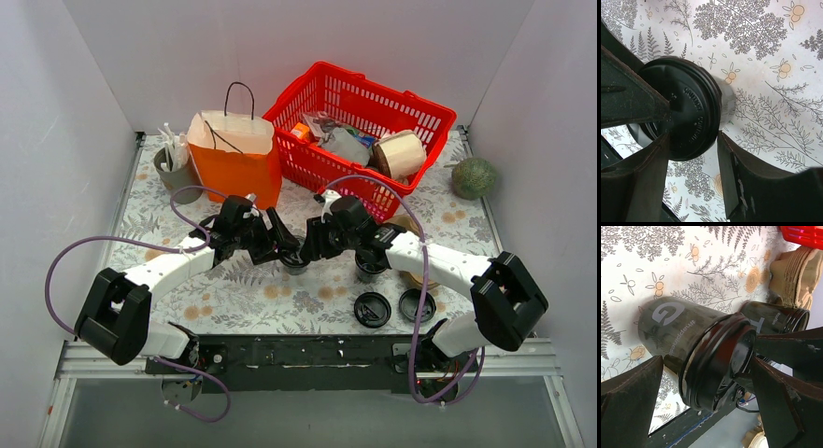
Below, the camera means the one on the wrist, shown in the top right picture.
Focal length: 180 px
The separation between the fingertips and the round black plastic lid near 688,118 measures 19 millimetres.
